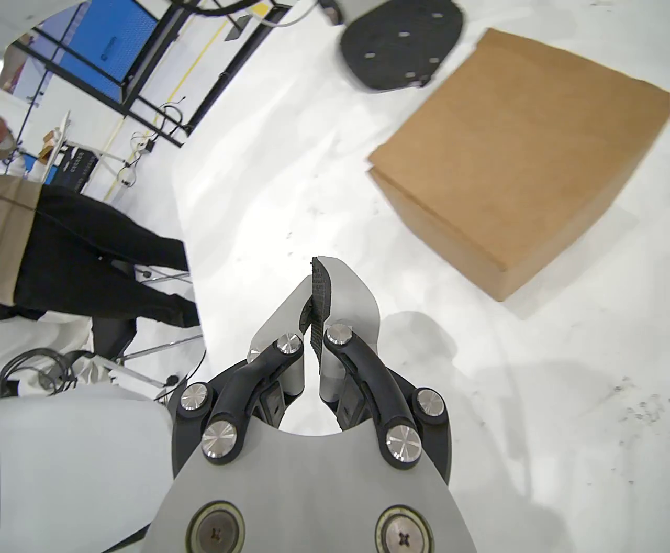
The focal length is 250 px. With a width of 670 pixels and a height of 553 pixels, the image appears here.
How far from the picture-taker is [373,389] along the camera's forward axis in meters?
0.068

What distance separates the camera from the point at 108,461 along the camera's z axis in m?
0.274

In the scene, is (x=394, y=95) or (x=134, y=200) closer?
(x=394, y=95)

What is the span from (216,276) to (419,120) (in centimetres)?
27.6

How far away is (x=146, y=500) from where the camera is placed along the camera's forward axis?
0.919 ft

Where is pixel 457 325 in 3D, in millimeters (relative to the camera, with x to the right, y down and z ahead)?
(90, 34, 158)

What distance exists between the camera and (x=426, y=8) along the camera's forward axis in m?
0.104

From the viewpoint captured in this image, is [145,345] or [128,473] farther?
[145,345]

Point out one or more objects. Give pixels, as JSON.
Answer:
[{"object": "carton", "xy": [512, 157]}]

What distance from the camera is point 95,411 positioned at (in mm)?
302

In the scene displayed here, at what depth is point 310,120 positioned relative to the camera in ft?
0.930

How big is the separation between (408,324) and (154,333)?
1.799 m

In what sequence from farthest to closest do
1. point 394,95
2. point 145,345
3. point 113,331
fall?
point 145,345
point 113,331
point 394,95

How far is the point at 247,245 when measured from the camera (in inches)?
11.71

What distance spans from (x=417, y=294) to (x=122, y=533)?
0.386 meters

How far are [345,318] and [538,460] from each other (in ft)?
0.446

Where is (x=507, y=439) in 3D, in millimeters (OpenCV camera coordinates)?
(107, 92, 130)

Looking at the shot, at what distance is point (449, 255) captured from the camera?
150 millimetres
